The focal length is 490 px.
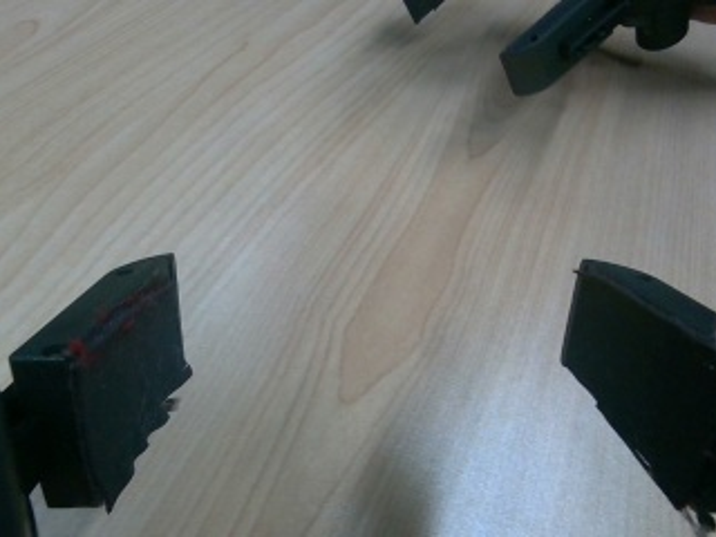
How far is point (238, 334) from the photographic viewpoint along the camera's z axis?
14.7 centimetres

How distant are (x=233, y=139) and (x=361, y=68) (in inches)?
3.44

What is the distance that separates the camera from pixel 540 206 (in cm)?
20.3

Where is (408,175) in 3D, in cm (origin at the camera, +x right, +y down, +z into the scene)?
(2.0, -3.9, 20.3)

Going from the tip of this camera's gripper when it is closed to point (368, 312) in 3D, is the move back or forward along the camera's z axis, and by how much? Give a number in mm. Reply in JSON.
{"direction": "forward", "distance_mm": 45}

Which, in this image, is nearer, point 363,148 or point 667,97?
point 363,148

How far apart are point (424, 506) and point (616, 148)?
0.637 feet

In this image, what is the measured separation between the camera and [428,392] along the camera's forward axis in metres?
0.145

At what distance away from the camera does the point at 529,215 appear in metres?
0.199

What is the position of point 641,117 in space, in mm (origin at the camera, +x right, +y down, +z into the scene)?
(145, -78, 258)

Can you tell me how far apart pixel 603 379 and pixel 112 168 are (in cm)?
17.5

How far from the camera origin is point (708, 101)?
0.278 metres

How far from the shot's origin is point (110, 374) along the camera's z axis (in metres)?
0.069

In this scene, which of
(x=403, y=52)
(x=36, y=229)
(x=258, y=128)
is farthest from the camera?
(x=403, y=52)

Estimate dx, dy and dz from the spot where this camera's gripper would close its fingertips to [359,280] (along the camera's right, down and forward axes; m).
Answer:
(-0.003, -0.003, 0.053)

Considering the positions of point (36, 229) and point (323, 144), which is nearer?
point (36, 229)

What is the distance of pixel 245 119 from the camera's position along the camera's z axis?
209 mm

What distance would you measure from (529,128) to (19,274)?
0.722 ft

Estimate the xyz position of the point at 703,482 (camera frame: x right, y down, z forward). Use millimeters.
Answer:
(48, 30, 70)

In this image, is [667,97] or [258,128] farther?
[667,97]

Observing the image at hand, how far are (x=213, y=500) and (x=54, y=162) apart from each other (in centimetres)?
14.0

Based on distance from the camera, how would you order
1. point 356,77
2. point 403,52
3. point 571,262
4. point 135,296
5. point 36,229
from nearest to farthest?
point 135,296
point 36,229
point 571,262
point 356,77
point 403,52

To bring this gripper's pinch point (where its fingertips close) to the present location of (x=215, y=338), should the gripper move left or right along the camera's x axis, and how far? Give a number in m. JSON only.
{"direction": "left", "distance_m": 0.046}

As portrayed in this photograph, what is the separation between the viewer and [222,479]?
12.1 cm

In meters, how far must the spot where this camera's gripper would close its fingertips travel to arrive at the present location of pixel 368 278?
0.054

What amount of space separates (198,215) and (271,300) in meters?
0.045

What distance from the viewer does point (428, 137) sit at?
22.1 centimetres
